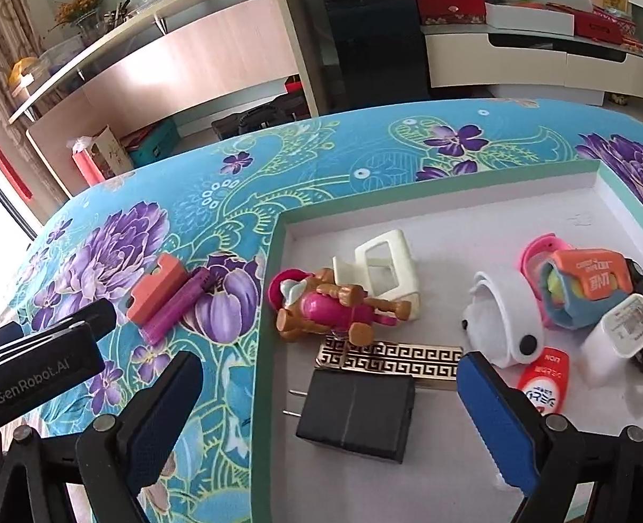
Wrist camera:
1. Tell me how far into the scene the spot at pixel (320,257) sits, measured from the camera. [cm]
Approximately 24.5 cm.
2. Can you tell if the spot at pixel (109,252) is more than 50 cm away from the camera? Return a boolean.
false
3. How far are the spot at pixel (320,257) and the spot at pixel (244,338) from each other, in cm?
8.2 cm
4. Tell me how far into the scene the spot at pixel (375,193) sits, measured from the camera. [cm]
Somewhere near 23.8 cm.
